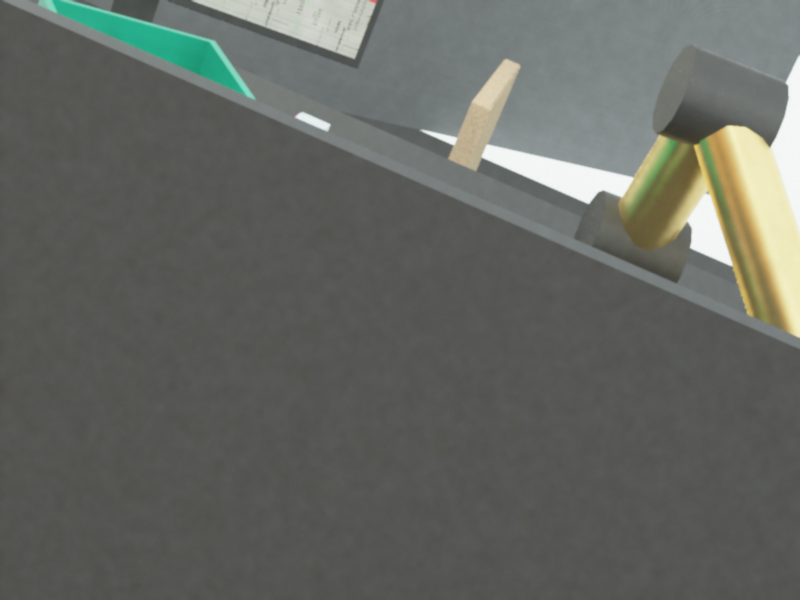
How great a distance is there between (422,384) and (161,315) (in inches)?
5.94

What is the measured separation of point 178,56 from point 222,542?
0.914 m

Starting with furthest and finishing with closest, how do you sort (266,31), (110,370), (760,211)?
(266,31) → (760,211) → (110,370)

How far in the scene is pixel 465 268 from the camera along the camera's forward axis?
2.586 feet

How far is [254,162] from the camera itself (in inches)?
31.17

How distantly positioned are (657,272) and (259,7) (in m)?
0.720

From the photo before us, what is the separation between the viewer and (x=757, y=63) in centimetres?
656.5

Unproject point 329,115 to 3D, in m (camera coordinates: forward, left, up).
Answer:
(2.232, 0.106, 0.277)

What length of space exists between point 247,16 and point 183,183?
1182 mm

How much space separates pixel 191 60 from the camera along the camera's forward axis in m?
1.676

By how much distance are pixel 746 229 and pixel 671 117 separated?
0.406 feet

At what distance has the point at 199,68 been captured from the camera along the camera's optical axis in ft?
5.524

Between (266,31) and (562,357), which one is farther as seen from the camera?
(266,31)

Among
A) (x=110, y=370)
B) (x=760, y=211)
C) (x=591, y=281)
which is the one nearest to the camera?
(x=591, y=281)

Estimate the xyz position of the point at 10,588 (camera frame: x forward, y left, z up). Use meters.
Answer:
(0.904, 0.237, -0.175)

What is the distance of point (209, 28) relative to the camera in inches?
209.60

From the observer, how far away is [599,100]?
6.276m

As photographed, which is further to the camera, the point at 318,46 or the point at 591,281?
the point at 318,46

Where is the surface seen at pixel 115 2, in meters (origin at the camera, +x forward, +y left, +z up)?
(1.929, 0.369, 0.386)

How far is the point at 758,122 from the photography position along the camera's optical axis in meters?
1.364

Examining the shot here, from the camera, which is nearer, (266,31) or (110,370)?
(110,370)

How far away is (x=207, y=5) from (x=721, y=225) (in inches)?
32.99

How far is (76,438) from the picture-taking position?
86.4cm
